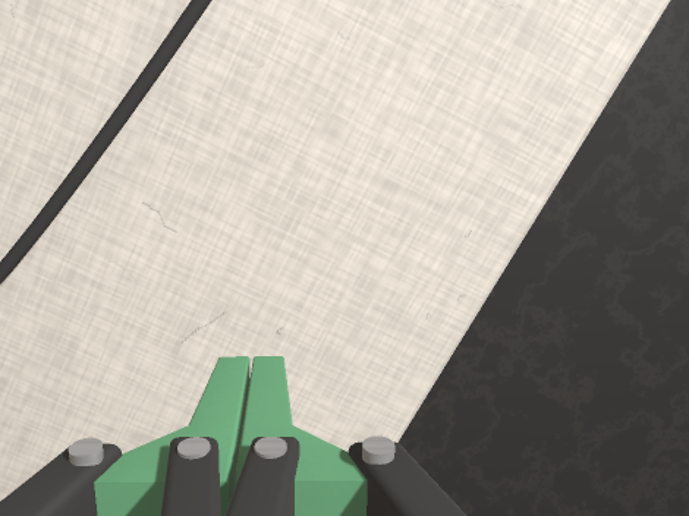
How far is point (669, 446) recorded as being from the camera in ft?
4.513

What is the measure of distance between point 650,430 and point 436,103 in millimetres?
1329

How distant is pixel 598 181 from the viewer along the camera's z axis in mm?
1196

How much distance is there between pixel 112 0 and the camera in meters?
0.216

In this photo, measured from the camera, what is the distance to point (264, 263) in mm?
248

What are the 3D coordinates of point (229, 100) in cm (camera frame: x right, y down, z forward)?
(-4.1, -5.6, 22.8)

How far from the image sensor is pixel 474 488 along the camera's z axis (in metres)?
1.391

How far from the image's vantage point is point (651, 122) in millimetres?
1168

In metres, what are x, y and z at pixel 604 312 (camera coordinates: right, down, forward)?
(0.490, 0.103, 1.278)

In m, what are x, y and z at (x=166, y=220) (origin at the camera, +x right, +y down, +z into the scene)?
(-0.067, -0.014, 0.241)

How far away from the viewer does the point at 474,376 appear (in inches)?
51.53

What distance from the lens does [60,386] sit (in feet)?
0.854

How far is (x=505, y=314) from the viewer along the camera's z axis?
1270 mm
